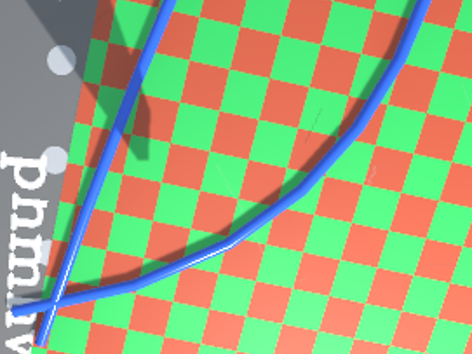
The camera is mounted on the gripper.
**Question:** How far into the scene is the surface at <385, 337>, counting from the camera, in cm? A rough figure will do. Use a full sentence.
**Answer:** The camera is separated from the surface at <385, 337> by 23 cm.

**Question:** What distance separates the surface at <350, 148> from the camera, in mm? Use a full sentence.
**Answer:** The camera is separated from the surface at <350, 148> by 221 mm.

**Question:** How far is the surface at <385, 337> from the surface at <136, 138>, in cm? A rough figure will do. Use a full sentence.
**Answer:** Between the surface at <385, 337> and the surface at <136, 138>, the distance is 14 cm.

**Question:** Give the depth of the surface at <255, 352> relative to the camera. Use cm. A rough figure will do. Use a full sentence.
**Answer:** Seen from the camera, the surface at <255, 352> lies at a depth of 22 cm.

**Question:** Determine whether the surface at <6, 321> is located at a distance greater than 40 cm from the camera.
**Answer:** no

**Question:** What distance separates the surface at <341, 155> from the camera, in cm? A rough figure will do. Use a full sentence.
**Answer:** The distance from the camera to the surface at <341, 155> is 22 cm.

